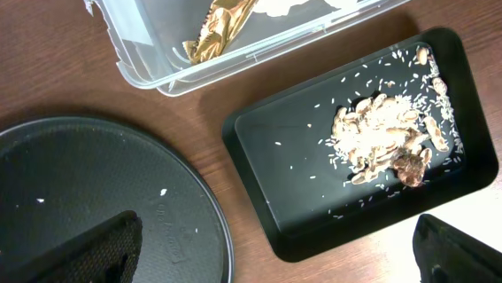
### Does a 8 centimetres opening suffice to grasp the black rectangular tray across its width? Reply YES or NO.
NO.

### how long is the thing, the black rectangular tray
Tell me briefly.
27.4 centimetres end to end.

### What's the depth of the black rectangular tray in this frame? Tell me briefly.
Estimated at 34.7 centimetres.

